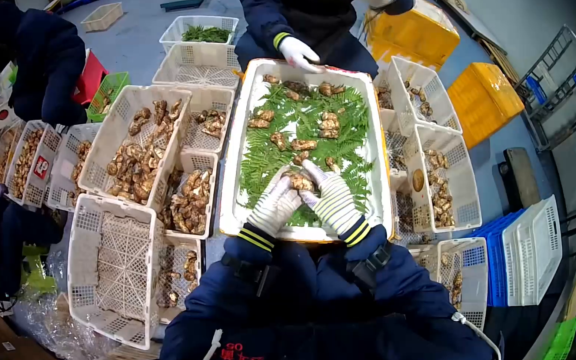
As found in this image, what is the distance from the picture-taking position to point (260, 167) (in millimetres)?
674

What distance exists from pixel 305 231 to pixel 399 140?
0.985m

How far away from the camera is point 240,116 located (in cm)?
62.8

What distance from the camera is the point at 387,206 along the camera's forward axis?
1.889 feet

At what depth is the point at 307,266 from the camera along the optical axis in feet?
1.786

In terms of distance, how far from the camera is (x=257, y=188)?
2.111ft

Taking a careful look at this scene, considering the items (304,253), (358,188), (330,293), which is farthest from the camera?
(358,188)

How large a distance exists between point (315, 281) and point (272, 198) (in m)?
0.265

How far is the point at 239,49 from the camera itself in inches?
29.45

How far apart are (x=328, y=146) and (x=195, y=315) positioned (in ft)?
1.968

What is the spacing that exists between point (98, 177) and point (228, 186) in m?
0.660

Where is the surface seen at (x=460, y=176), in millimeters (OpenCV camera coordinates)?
(883, -8, 913)

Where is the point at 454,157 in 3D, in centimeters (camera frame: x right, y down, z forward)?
(87.9, -10.5, 95.4)

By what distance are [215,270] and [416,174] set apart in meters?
0.862

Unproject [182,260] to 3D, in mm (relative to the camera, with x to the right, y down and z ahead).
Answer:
(-454, 354, 866)

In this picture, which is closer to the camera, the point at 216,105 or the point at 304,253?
the point at 304,253

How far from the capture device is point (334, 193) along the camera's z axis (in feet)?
1.436

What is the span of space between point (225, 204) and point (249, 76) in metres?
0.425

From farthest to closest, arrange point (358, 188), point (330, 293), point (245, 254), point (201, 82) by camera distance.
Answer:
point (201, 82)
point (358, 188)
point (330, 293)
point (245, 254)

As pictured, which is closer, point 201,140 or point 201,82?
point 201,140

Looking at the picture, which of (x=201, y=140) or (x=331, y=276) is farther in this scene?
(x=201, y=140)

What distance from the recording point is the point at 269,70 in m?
0.730

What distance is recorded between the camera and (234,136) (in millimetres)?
597
